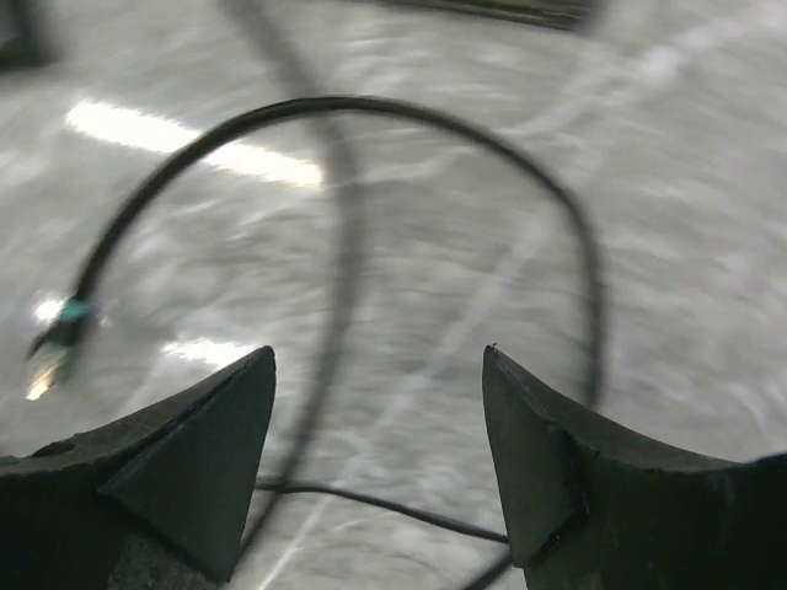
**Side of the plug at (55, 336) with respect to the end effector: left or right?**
left

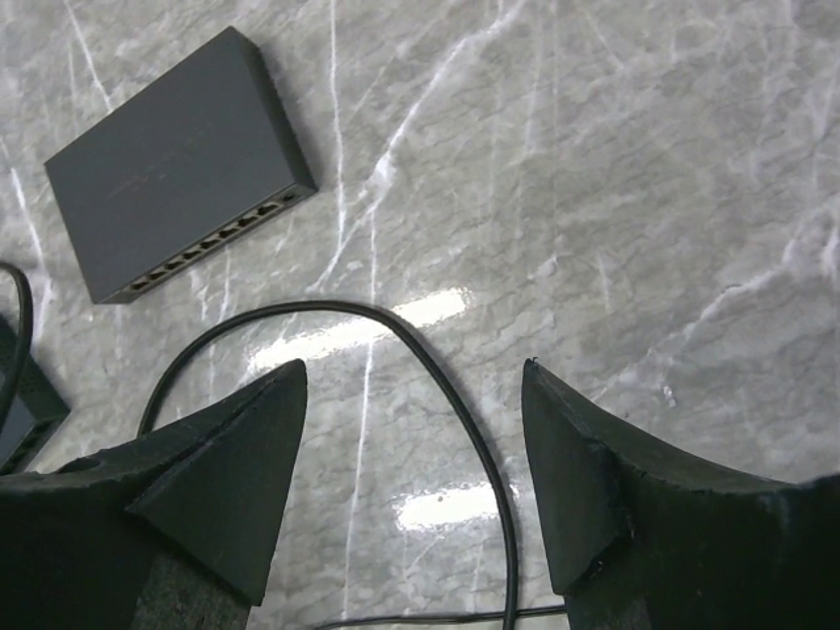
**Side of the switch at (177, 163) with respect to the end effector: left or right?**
left

